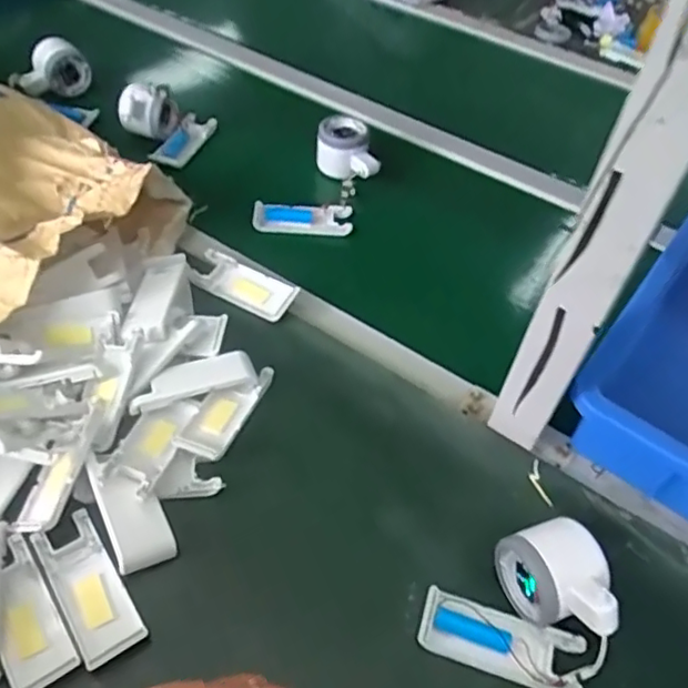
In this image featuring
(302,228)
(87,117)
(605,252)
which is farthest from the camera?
(87,117)

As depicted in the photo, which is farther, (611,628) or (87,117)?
(87,117)

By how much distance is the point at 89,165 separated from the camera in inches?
24.31

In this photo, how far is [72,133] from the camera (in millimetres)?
681

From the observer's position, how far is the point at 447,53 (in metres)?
1.265

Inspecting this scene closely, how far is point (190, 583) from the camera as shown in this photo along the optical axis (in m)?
0.447

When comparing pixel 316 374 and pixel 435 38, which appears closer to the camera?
pixel 316 374

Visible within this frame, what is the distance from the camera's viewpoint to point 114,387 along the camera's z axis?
0.531 metres

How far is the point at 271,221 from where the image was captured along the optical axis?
0.709 metres

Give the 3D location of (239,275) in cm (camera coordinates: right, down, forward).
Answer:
(-10.2, -6.6, 62.9)

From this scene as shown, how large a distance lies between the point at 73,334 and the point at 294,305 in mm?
193

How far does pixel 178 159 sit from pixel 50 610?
1.778ft

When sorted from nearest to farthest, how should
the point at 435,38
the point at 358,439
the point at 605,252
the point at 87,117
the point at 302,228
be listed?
the point at 605,252
the point at 358,439
the point at 302,228
the point at 87,117
the point at 435,38

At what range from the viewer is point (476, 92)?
4.521ft

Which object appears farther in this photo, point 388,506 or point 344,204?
point 344,204

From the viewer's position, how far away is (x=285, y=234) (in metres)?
0.716

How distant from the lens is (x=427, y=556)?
1.519 ft

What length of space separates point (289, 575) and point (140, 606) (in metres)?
0.101

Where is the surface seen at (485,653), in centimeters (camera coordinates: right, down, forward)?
(9.1, 19.9, 41.9)

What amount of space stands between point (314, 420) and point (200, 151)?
1.483 feet

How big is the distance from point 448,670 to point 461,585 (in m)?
0.057

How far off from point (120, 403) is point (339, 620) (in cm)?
23.7

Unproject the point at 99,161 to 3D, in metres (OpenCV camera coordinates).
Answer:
(-0.234, -0.174, 0.620)
